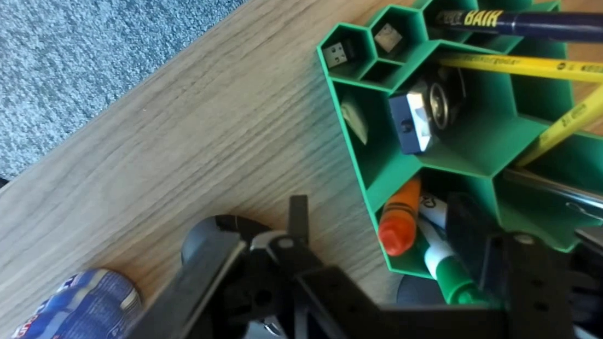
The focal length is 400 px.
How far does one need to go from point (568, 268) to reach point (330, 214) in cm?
16.0

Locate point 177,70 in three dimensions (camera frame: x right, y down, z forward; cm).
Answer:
(-7.4, -5.9, 24.3)

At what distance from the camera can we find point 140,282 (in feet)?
0.934

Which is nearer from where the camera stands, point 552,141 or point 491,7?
point 552,141

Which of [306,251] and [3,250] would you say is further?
[3,250]

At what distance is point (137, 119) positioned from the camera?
0.253 meters

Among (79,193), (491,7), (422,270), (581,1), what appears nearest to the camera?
(422,270)

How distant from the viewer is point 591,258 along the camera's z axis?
11.2 cm

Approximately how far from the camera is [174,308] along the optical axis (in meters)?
0.093

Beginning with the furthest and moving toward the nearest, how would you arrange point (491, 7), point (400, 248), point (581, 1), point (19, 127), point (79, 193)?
point (19, 127), point (79, 193), point (581, 1), point (491, 7), point (400, 248)

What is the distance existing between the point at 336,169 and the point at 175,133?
0.104 metres

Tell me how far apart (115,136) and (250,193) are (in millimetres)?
92

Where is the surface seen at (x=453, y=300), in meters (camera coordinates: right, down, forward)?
(0.056, 0.049, 0.147)

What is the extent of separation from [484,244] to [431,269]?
0.042m

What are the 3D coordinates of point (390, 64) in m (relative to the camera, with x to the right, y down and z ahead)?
(0.044, -0.052, 0.198)

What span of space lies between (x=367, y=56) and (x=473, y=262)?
0.115 m

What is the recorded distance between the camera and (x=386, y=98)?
187 millimetres

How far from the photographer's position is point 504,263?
0.113 metres

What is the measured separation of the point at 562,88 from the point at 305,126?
0.443ft

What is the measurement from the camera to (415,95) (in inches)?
6.59

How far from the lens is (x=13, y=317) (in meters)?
0.297

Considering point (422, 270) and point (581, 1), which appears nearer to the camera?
point (422, 270)

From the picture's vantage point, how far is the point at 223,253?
0.373 feet
